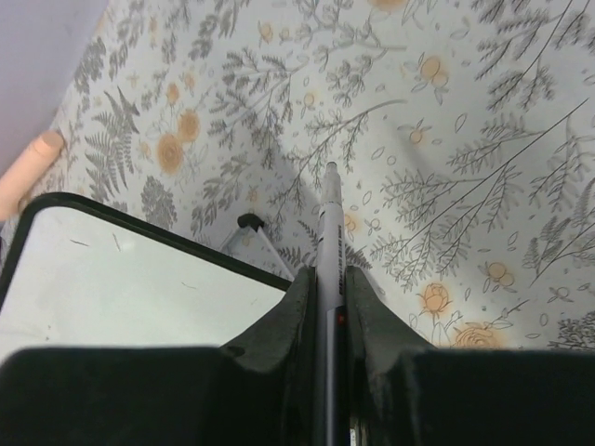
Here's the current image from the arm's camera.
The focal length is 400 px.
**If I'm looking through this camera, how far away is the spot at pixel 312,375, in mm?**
98

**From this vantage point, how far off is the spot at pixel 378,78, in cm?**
26.4

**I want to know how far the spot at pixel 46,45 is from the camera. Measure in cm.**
46.9

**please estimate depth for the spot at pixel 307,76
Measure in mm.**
299

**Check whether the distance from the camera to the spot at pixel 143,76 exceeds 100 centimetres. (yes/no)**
no

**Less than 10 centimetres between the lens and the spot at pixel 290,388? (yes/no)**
yes

